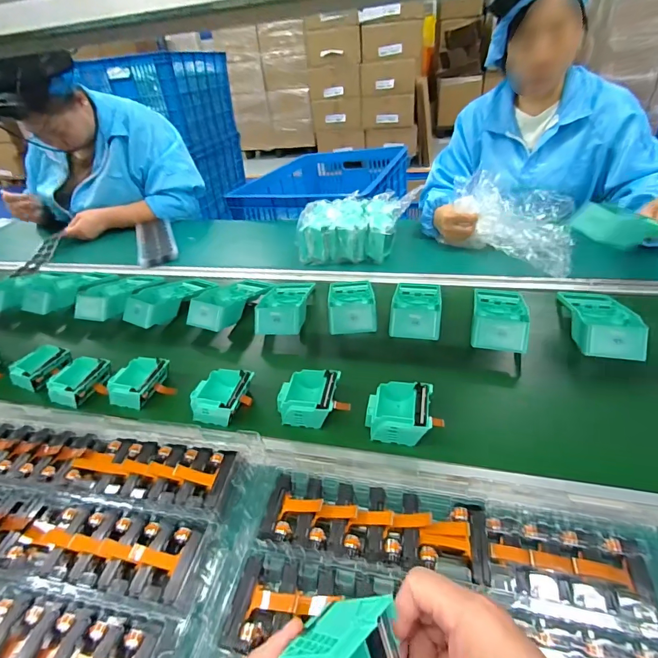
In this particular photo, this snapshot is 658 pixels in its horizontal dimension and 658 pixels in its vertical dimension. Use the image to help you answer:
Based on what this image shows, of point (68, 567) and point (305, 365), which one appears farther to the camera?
point (305, 365)

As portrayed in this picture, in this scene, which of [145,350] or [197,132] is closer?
[145,350]

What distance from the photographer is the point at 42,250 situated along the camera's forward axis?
1.083 metres

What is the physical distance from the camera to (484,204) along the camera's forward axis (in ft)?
2.854

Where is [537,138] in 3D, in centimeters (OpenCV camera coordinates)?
(51.6, -47.2, 96.4)

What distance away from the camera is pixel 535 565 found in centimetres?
34.4

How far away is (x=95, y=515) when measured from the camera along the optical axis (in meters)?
0.405

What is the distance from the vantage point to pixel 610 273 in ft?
2.996

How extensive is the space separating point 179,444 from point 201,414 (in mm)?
66

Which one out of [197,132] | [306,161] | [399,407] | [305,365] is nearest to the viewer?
[399,407]

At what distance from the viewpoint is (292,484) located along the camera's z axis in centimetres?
40.8

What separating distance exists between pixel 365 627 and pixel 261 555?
16.0 centimetres

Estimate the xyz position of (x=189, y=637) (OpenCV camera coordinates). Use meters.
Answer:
(-0.116, 0.257, 0.324)

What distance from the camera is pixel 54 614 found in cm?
34.2

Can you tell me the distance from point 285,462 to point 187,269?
0.677 metres

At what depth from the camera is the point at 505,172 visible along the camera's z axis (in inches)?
39.55

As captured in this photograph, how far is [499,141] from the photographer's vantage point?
1005 mm

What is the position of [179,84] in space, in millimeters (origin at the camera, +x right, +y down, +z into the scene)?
(-721, -1179, 1879)

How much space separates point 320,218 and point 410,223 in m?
0.255

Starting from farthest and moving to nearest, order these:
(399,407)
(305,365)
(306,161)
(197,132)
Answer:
(197,132) > (306,161) > (305,365) > (399,407)

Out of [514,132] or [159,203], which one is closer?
[514,132]

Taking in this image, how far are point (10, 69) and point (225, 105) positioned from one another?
5.385ft

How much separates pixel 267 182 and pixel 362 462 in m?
1.322
